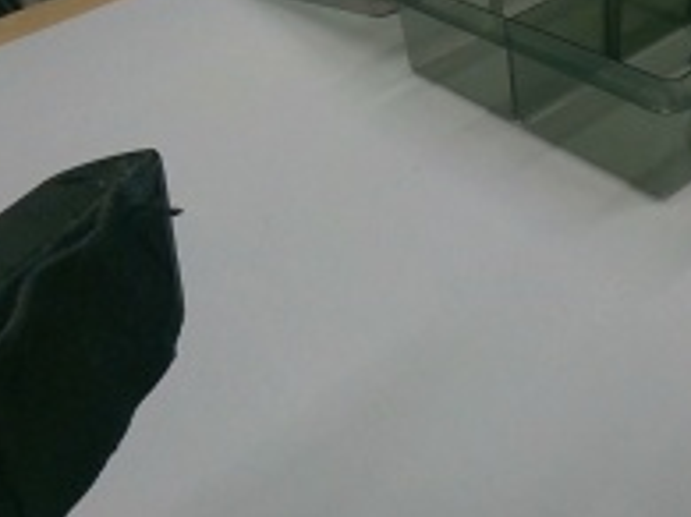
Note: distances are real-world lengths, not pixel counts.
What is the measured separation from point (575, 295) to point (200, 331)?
101 mm

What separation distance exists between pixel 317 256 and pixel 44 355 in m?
0.157

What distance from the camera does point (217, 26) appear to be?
0.374m

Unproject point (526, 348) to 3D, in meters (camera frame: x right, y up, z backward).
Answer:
(0.045, -0.022, -0.187)

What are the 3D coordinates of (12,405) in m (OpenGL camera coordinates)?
(-0.028, -0.013, -0.073)

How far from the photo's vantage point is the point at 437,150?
0.260 meters

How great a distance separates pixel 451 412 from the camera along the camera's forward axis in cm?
17.8

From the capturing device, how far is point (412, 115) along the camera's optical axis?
11.01 inches

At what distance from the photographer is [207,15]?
0.386 m

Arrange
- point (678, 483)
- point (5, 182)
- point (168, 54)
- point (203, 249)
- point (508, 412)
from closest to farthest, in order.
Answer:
point (678, 483)
point (508, 412)
point (203, 249)
point (5, 182)
point (168, 54)

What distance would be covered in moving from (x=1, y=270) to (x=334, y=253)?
0.158 m

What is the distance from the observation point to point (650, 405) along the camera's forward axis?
0.166 metres

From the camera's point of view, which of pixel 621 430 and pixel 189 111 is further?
pixel 189 111

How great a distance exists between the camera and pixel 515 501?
0.518 feet

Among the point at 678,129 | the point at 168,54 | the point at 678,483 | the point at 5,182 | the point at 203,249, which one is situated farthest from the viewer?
the point at 168,54

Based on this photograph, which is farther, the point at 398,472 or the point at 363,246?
the point at 363,246

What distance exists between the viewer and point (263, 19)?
1.218 feet

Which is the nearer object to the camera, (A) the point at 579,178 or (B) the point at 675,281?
(B) the point at 675,281

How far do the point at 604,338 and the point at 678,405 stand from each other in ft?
0.084

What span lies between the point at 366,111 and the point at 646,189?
11.3 cm

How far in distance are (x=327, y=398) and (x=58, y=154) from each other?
0.174 metres

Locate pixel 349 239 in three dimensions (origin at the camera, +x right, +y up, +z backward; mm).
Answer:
(2, 6, -234)

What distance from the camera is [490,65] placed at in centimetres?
25.5
